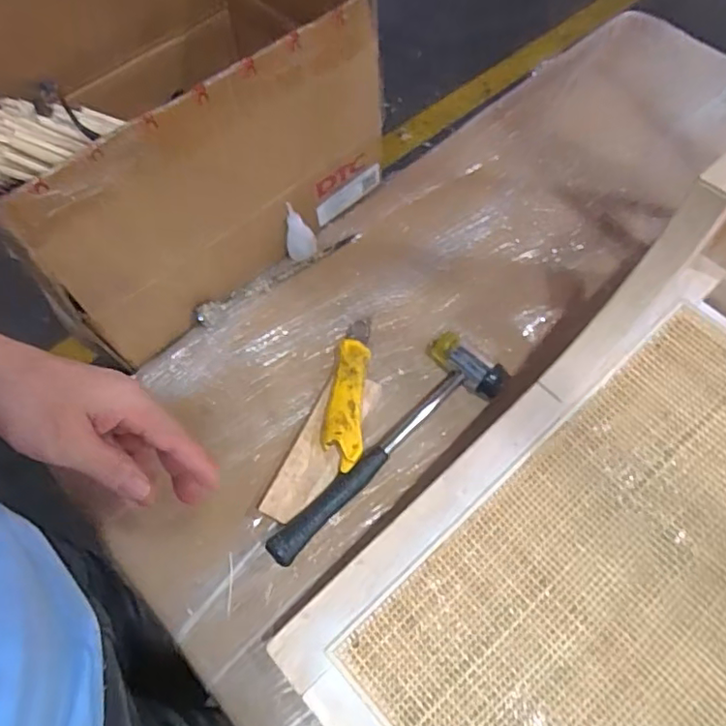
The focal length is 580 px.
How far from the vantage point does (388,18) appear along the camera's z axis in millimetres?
1840

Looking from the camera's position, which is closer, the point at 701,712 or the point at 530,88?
the point at 701,712

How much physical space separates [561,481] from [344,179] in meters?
0.407

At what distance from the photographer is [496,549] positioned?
1.603 ft

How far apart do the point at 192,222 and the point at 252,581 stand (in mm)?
349

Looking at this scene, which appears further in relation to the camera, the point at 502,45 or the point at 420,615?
the point at 502,45

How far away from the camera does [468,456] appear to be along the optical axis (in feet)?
1.683

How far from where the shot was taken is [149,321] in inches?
23.56

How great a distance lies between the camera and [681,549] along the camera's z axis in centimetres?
46.6

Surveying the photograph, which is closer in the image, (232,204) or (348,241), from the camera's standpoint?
(232,204)

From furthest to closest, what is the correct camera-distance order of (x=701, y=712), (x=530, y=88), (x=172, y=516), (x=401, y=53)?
(x=401, y=53)
(x=530, y=88)
(x=172, y=516)
(x=701, y=712)

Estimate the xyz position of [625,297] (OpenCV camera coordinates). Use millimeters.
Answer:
(228, -57, 499)

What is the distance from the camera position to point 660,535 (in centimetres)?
47.1

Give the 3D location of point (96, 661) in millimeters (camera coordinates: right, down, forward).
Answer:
(-211, 237, 456)

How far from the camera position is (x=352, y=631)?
0.482 meters

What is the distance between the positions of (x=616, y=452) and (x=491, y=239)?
0.967ft

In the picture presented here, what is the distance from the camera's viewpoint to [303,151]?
604 mm

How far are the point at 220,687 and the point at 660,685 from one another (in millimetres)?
360

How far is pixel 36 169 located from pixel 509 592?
0.505m

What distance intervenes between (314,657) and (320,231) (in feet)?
1.532

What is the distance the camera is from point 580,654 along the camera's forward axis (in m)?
0.454

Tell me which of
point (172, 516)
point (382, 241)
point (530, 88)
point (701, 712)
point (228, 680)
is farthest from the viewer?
point (530, 88)

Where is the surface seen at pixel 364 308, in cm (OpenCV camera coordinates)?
(0.2, -6.2, 64.9)
